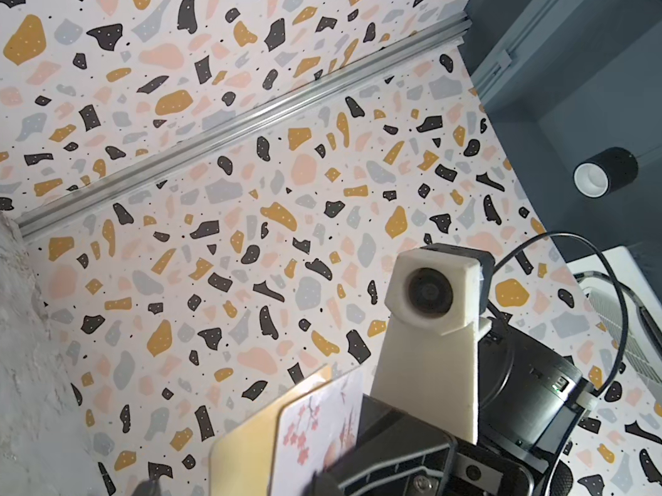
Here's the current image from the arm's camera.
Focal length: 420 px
Tell me how far into the scene the surface at 343,101 sits, measured from the camera. (Unit: inches) Roughly is fine. Don't use digits.
Thirty-five inches
Does the camera see the surface at 190,461 from a shorter distance than the surface at 264,186?
Yes
Looking at this photo, what's the depth of the surface at 336,252? (Unit: inches) Roughly is fine. Don't use digits.
Thirty-three inches
Let me know the depth of the surface at 325,252. (Unit: inches) Roughly is fine. Don't use digits.
Thirty-three inches
Of the surface at 535,421 and the surface at 352,330, is the latter farther from the camera?
Yes
how far is the surface at 343,101 from the surface at 352,330 in real life
(Unit: inches) Roughly is fine. Don't use digits.
Seventeen inches
